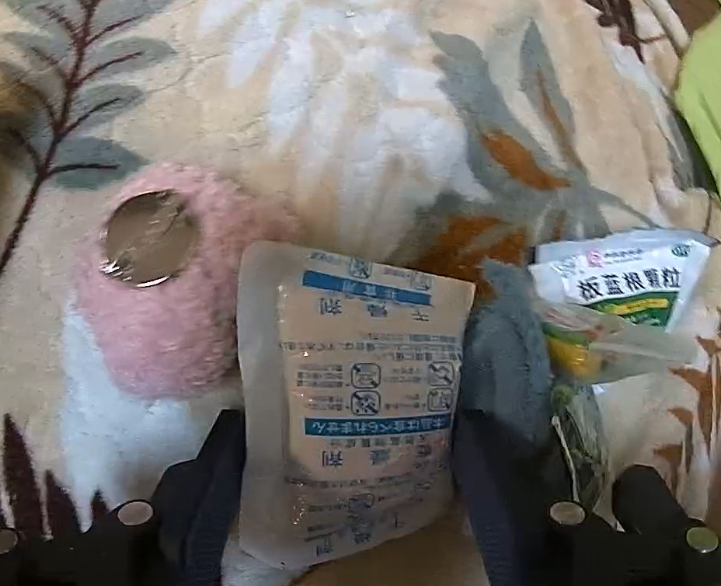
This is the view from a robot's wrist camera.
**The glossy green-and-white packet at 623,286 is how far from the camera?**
16.7 cm

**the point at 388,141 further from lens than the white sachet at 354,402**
yes

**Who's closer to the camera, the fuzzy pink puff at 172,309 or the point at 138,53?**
the fuzzy pink puff at 172,309

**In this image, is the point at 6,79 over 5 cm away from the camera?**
yes

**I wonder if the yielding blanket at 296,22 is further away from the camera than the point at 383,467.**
yes

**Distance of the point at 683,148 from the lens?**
23.2 cm

